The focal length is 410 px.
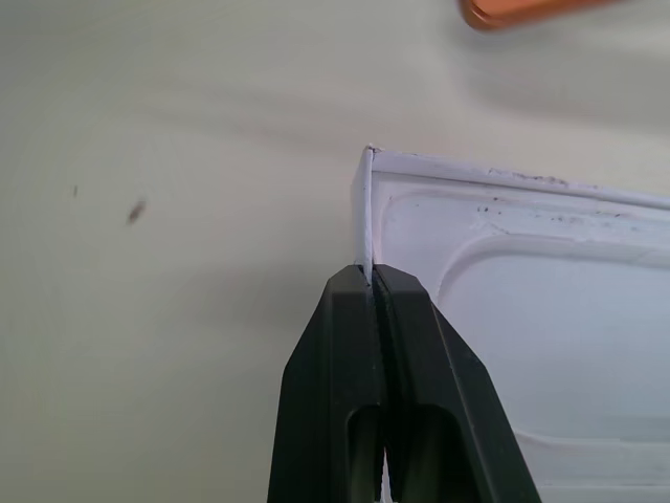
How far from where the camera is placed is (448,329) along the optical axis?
0.072m

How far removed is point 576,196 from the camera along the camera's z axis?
0.405 ft

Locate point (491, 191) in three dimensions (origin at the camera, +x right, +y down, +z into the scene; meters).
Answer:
(0.046, -0.017, 0.118)

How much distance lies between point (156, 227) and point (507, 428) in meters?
0.116

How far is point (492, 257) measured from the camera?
11.8 centimetres

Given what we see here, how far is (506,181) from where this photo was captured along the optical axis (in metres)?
0.118

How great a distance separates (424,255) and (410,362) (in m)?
0.054

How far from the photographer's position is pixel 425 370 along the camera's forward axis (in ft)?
0.202

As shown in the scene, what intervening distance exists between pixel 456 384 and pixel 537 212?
0.080 m

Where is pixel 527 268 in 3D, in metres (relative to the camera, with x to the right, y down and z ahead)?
(0.057, 0.005, 0.120)

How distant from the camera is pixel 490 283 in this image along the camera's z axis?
0.382 ft

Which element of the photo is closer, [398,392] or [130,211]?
[398,392]

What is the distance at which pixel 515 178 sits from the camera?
0.118 m

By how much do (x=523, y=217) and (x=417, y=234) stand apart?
34mm

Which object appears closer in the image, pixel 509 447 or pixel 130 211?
pixel 509 447

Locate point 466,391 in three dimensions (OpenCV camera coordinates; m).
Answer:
(0.020, 0.021, 0.061)

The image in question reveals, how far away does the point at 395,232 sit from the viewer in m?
0.111

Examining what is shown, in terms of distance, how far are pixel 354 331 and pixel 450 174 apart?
6.5 centimetres

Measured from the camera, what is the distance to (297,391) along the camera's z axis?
6.2 cm
